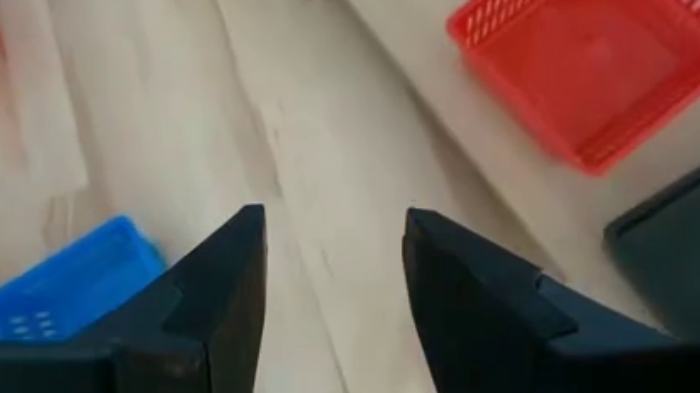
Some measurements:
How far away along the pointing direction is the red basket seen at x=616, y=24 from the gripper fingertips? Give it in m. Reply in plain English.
The remaining forward travel before the fingers are even with the red basket seen at x=616, y=24 is 0.270 meters.
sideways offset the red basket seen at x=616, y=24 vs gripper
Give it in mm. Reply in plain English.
The side-to-side move that centers the gripper on the red basket seen at x=616, y=24 is 205 millimeters right.
